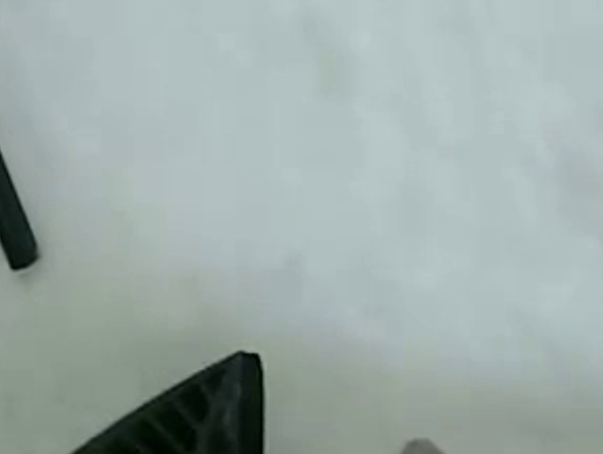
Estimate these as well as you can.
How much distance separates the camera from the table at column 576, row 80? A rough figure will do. About 12 centimeters.
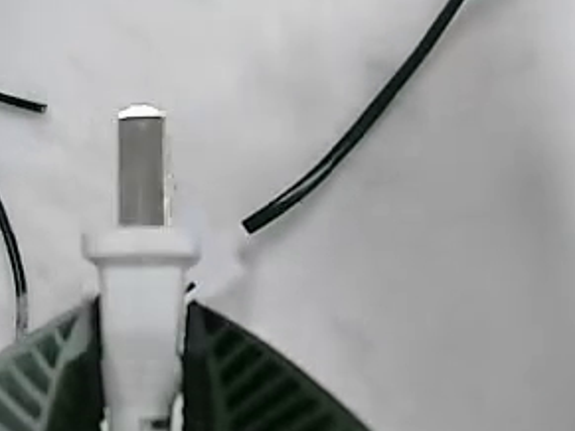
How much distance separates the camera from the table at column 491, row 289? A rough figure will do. About 30 centimeters.
